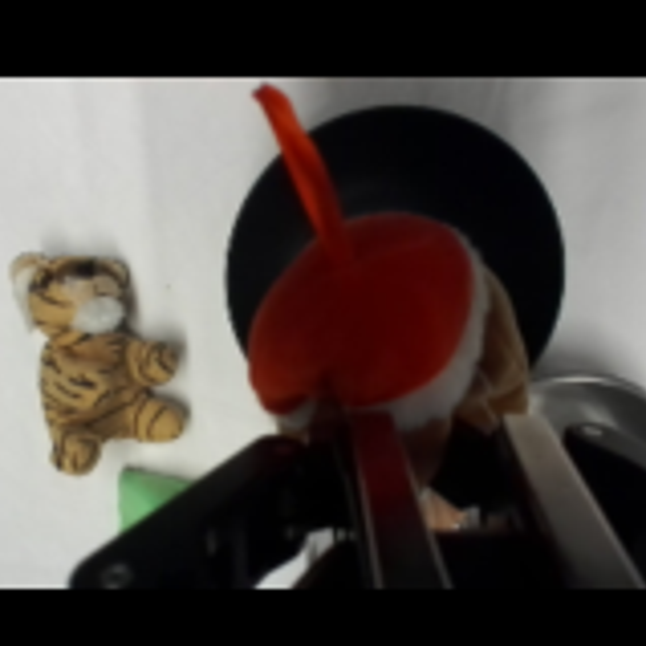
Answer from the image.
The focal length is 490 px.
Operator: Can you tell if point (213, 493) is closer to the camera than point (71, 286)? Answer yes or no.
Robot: Yes
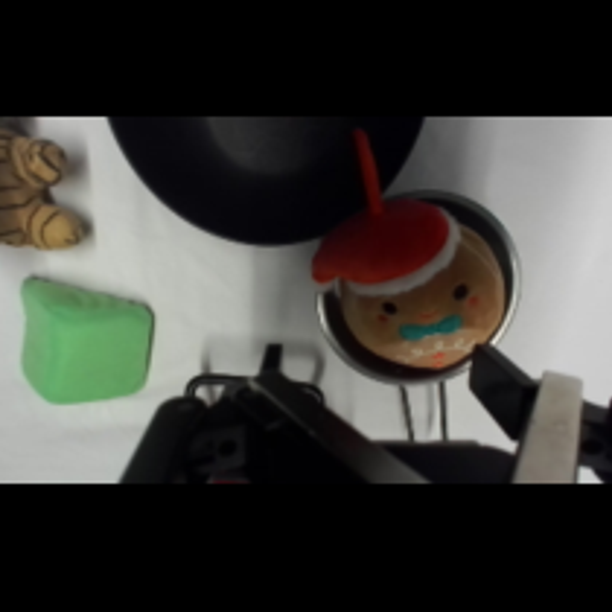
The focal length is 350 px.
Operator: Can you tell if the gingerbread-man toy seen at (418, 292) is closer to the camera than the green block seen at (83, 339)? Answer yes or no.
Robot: Yes
